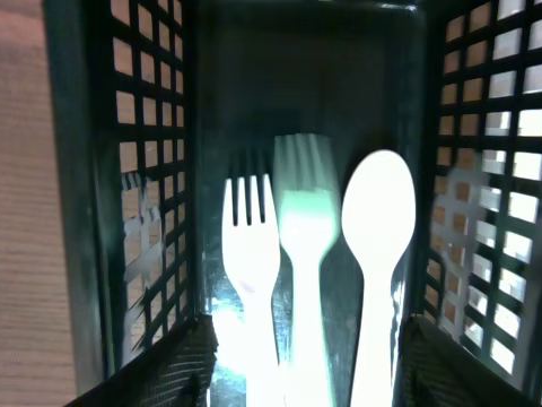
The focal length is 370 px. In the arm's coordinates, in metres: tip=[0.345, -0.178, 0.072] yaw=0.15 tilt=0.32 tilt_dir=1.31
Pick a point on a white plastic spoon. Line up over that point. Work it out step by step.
White plastic spoon: pixel (379, 202)
Spot straight below the gripper: (280, 256)
Error right in the image: about 0.043 m
Error up in the image: about 0.024 m
Image right, in the arm's axes = (cos(yaw), sin(yaw)) = (cos(0.15), sin(0.15)) = (0.989, 0.149)
Image up, in the arm's axes = (-sin(yaw), cos(yaw)) = (-0.149, 0.989)
Move = error right * image right + error up * image up = 0.043 * (0.989, 0.149) + 0.024 * (-0.149, 0.989) = (0.039, 0.030) m
New position = tip + move = (0.345, -0.178) + (0.039, 0.030) = (0.384, -0.148) m
Distance to move = sqrt(0.039^2 + 0.030^2) = 0.049 m
Lined up before the move (within 0.02 m)? 0.049 >= 0.02, so no
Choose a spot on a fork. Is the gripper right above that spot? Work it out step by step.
Fork: pixel (251, 249)
Spot straight below the gripper: (280, 256)
Error right in the image: about -0.013 m
Error up in the image: about 0.003 m
Image right, in the arm's axes = (cos(yaw), sin(yaw)) = (cos(0.15), sin(0.15)) = (0.989, 0.149)
Image up, in the arm's axes = (-sin(yaw), cos(yaw)) = (-0.149, 0.989)
Move = error right * image right + error up * image up = -0.013 * (0.989, 0.149) + 0.003 * (-0.149, 0.989) = (-0.013, 0.001) m
New position = tip + move = (0.345, -0.178) + (-0.013, 0.001) = (0.332, -0.177) m
Distance to move = sqrt((-0.013)^2 + 0.001^2) = 0.013 m
Lined up (within 0.02 m)? 0.013 < 0.02, so yes
